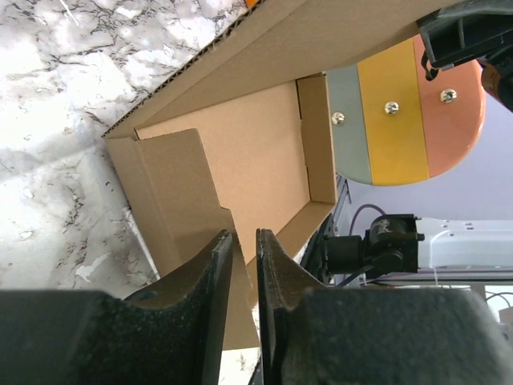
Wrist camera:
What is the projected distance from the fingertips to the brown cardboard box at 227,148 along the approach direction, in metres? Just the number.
0.076
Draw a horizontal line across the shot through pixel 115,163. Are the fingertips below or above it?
Below.
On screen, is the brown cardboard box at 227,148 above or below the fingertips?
Above.
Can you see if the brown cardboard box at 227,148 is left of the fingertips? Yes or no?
Yes.
